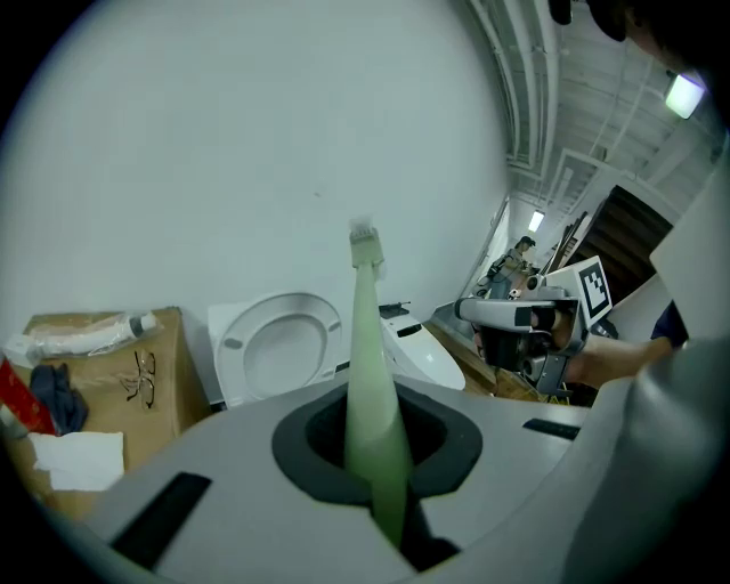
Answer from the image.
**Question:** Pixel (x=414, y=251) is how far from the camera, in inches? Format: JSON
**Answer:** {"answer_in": 41.8}

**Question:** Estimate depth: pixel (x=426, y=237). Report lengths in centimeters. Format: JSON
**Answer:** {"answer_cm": 107.6}

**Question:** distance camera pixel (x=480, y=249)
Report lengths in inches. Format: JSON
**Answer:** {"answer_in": 90.6}

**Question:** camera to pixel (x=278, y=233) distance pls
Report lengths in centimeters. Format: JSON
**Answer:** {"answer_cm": 47.6}

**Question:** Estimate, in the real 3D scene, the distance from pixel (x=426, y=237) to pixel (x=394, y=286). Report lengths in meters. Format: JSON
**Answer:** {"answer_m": 0.389}

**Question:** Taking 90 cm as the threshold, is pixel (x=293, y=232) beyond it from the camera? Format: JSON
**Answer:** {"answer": false}

